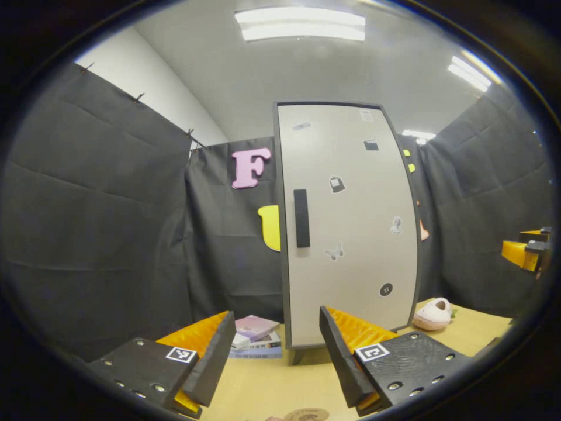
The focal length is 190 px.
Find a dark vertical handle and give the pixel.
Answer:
(301,218)

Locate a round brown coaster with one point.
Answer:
(306, 414)

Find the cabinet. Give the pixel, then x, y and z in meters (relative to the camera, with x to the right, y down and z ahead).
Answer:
(346, 225), at (0.168, 0.043, 0.454)

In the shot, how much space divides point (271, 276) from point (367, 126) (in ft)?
3.12

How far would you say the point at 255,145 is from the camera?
4.507 ft

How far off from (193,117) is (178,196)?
1609 millimetres

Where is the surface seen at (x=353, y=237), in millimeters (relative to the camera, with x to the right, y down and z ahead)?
(186, 76, 445)

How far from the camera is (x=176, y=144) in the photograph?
1.15 metres

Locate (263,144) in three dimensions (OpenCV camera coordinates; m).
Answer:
(-0.126, -0.585, 1.374)

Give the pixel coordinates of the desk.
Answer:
(273, 389)

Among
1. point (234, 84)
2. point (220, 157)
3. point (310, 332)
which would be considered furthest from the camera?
point (234, 84)

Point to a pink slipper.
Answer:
(432, 314)

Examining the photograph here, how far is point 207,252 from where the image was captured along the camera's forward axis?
3.490 ft

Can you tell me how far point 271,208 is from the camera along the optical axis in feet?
3.85

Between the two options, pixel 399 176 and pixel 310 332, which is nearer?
pixel 310 332

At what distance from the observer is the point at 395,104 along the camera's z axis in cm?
191.4

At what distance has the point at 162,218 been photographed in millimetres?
937

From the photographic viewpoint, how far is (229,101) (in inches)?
88.70

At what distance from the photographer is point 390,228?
44.0cm

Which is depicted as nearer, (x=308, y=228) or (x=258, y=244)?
(x=308, y=228)

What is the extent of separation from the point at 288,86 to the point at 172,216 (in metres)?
2.32

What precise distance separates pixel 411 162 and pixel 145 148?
5.902 ft
